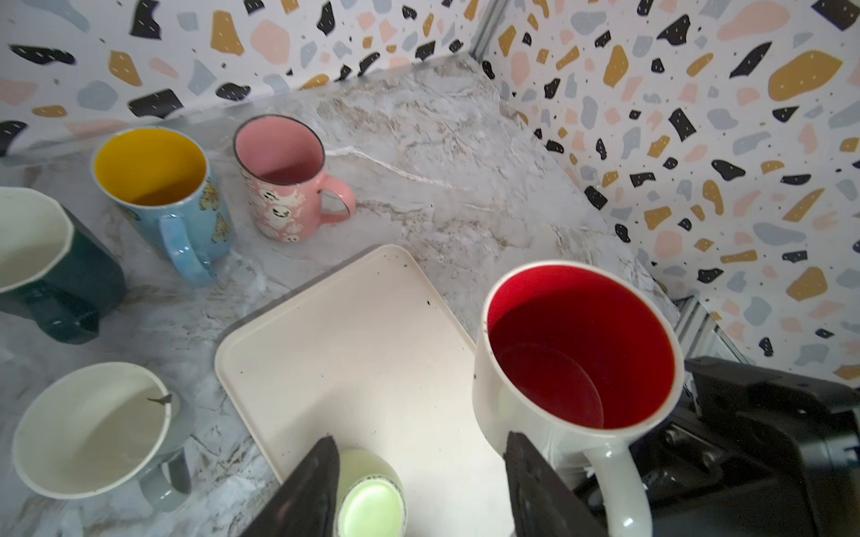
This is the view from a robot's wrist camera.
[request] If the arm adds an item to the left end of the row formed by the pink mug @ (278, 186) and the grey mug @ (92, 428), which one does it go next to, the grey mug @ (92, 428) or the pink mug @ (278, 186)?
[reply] The grey mug.
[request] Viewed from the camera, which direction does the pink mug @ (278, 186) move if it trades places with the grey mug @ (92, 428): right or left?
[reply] Left.
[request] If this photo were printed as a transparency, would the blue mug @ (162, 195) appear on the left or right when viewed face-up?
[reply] Left.
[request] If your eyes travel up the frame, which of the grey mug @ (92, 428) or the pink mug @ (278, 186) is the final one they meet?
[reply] The pink mug.
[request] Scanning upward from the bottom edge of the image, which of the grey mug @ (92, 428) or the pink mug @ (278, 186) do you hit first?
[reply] The grey mug.
